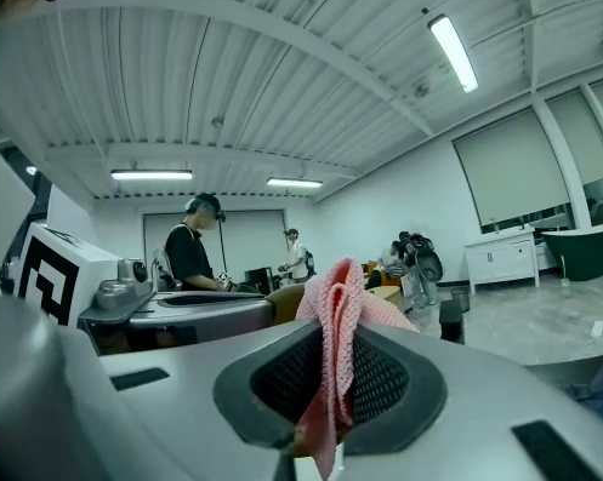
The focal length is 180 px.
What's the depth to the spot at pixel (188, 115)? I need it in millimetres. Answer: roughly 1757 mm
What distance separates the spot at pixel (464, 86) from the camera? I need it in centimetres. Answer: roughly 112.1 cm
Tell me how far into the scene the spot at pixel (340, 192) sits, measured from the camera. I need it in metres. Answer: roughly 4.700 m
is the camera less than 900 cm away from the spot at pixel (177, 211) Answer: yep
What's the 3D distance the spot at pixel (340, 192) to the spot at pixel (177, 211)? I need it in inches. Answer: roughly 157.0 in
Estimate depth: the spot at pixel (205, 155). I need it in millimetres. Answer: roughly 2423 mm
